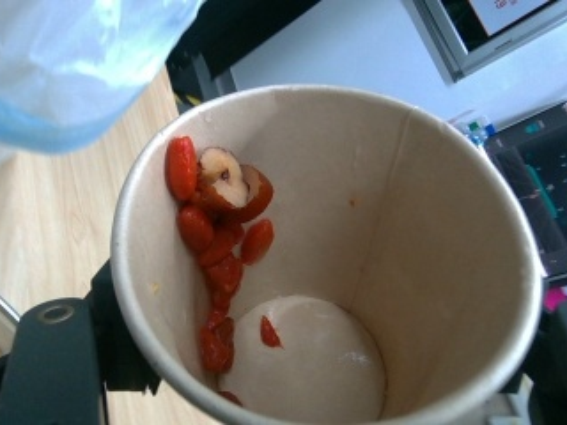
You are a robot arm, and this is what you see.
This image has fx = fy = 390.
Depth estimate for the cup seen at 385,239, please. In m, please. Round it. 0.13
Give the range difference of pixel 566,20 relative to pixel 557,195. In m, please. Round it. -0.36
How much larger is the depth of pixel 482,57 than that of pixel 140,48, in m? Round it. 1.05
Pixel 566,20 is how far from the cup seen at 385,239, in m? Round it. 1.40
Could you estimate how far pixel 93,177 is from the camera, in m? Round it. 0.40
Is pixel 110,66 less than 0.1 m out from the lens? no
